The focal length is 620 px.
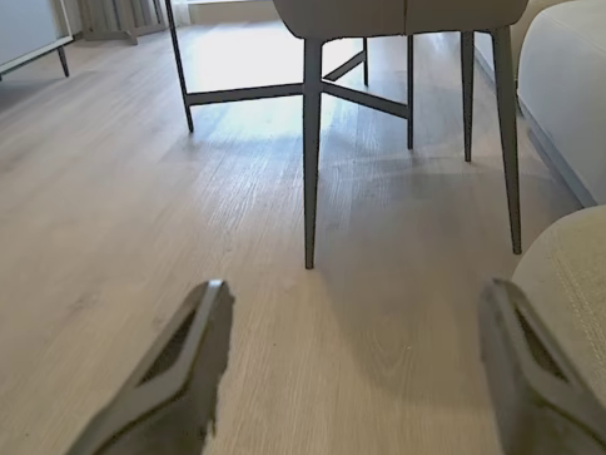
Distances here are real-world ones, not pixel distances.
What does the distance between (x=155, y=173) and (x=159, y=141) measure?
0.301 metres

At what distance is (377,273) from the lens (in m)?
1.131

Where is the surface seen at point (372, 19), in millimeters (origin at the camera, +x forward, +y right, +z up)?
(981, 113, 338)

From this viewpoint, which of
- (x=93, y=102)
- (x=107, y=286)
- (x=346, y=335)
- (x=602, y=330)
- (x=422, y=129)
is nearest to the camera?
(x=602, y=330)

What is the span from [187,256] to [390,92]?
106.5 centimetres

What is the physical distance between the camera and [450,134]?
1718mm

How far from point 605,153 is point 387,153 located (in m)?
0.694

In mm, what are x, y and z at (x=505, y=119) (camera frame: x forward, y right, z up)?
(1085, 367, 195)

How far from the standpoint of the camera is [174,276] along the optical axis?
121.5 centimetres

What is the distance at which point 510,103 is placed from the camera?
3.538 ft

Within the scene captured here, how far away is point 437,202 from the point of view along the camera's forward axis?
1.356 m

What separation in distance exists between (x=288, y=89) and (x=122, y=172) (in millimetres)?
547

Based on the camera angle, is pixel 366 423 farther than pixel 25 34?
No

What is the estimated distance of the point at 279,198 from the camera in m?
1.483

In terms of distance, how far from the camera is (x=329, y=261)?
1.194 metres

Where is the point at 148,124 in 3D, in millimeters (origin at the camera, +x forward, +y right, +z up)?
(2159, -532, 357)

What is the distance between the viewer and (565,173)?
1.317 metres

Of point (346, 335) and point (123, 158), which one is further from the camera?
point (123, 158)

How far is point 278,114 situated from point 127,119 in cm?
56.8

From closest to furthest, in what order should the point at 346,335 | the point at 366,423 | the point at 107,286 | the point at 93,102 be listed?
the point at 366,423 → the point at 346,335 → the point at 107,286 → the point at 93,102

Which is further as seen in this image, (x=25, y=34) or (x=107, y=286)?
(x=25, y=34)

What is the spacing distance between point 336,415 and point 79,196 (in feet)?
3.549

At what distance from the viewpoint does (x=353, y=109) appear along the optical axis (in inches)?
80.28
